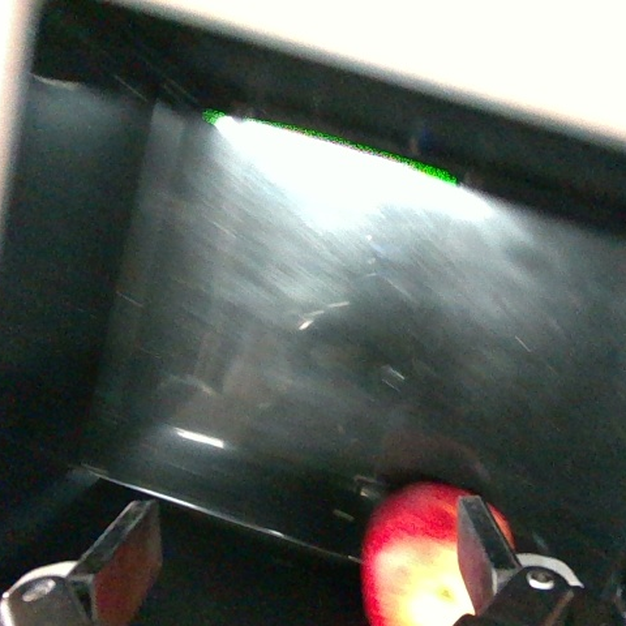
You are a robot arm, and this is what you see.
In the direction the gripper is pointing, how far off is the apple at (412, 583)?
Around 58 millimetres forward.
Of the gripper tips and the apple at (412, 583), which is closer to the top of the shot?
The gripper tips are closer to the top edge than the apple at (412, 583).
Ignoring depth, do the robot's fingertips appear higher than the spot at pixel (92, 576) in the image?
Yes.
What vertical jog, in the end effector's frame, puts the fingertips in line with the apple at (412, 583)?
The gripper should go 63 millimetres down.
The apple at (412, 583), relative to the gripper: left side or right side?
From what I can see, right.
